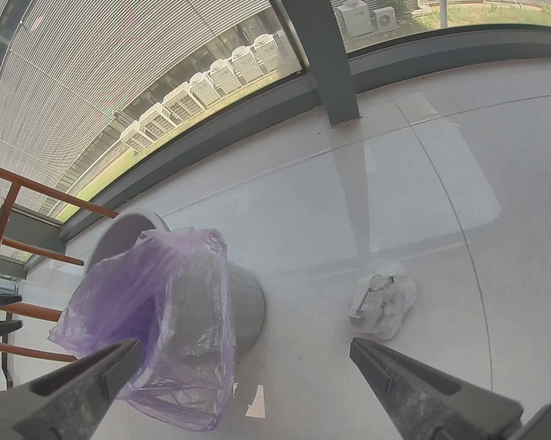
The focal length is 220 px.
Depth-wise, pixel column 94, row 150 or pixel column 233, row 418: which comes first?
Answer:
Pixel column 233, row 418.
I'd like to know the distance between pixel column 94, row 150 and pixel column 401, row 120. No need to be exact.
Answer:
About 85 cm.
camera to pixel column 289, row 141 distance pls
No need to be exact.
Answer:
About 47 cm.
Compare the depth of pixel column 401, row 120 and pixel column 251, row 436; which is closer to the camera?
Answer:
Pixel column 251, row 436.
